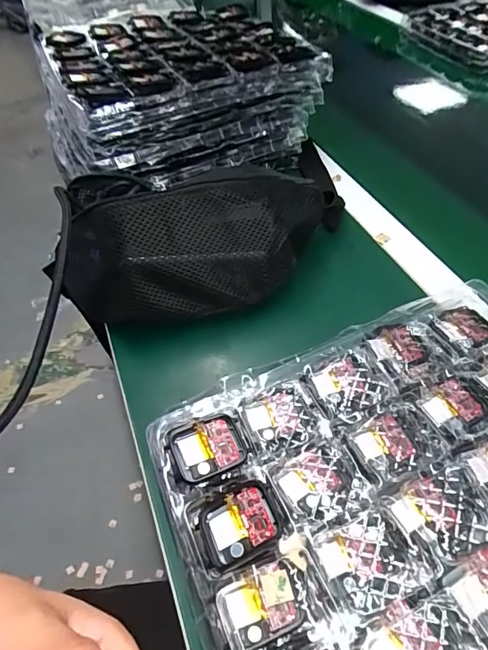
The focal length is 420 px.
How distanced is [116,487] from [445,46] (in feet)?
3.838

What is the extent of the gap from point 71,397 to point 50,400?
5.7cm

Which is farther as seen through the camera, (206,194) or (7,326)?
(7,326)

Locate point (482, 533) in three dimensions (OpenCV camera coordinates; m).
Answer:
(0.128, 0.112, 0.221)

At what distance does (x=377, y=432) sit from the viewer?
0.275m

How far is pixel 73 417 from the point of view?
3.807 feet

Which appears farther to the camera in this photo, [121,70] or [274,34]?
[274,34]

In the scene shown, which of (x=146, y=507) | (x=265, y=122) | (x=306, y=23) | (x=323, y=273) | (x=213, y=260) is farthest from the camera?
(x=306, y=23)

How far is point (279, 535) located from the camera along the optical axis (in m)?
0.226

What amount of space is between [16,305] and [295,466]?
1.359 m

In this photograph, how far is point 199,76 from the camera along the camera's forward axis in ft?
1.493

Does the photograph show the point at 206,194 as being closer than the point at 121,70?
Yes

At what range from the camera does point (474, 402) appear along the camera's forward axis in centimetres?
28.3

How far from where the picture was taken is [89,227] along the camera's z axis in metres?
0.379

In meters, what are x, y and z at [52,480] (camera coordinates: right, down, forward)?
(-0.475, 0.388, 1.057)

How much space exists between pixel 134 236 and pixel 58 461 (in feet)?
3.008

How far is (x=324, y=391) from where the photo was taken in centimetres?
29.9

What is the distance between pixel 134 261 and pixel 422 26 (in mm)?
863

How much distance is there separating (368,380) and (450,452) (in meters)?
0.069

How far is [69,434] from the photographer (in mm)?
1131

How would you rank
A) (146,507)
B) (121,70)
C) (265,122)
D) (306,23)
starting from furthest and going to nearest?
1. (306,23)
2. (146,507)
3. (265,122)
4. (121,70)

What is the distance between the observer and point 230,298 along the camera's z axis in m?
0.389

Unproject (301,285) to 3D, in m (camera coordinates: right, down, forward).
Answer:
(0.055, -0.038, 0.403)
